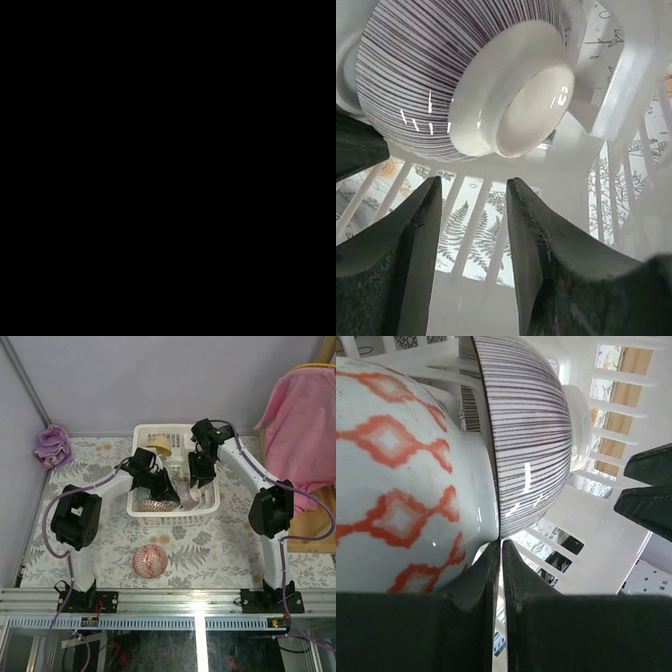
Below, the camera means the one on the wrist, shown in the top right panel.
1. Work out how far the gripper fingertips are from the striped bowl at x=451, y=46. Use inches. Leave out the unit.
2.0
